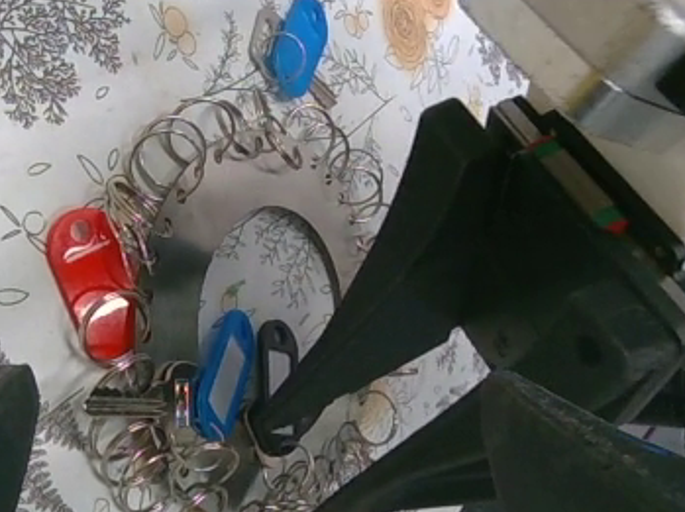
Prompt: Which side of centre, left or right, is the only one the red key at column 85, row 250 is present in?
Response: left

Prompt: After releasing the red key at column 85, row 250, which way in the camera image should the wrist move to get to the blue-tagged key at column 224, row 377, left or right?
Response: right

